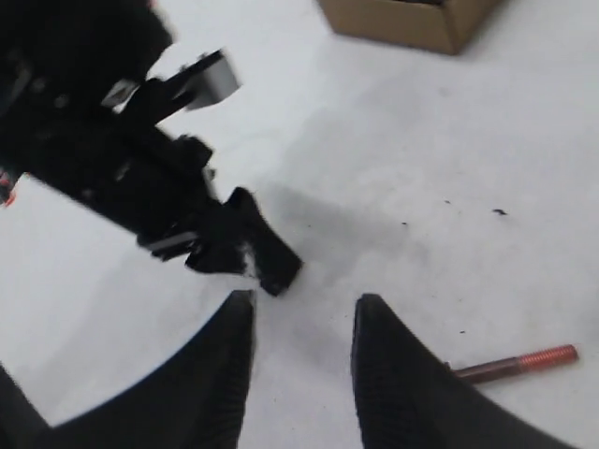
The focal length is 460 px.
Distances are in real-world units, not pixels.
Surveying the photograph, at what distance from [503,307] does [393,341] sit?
216 millimetres

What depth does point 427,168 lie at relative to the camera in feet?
1.149

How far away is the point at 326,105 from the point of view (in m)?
0.436

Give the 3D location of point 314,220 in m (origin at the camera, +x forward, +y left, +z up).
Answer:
(0.377, -0.008, -0.013)

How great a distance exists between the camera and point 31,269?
536 mm

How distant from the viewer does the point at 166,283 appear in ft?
1.384

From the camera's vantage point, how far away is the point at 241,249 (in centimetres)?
28.3

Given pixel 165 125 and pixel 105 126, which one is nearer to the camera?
pixel 105 126

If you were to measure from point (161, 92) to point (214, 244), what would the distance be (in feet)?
0.304

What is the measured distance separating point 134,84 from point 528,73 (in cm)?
28.3

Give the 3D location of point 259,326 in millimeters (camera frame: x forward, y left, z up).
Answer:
(352, 35, -94)

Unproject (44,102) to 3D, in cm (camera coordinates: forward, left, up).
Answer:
(21.2, 12.0, 4.7)

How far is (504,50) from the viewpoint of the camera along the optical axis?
1.216 ft

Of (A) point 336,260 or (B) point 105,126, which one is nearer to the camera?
(B) point 105,126

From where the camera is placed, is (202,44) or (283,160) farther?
(202,44)

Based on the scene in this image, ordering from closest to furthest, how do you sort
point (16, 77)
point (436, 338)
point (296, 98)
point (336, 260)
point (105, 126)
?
1. point (16, 77)
2. point (105, 126)
3. point (436, 338)
4. point (336, 260)
5. point (296, 98)

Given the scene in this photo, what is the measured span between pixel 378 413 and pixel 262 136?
386mm

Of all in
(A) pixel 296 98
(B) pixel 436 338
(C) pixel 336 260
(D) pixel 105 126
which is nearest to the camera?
(D) pixel 105 126

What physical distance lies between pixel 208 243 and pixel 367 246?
0.124 metres

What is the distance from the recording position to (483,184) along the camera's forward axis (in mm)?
323

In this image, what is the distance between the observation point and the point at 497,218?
12.08 inches

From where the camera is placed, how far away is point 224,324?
3.79 inches

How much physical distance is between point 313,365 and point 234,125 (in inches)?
10.64
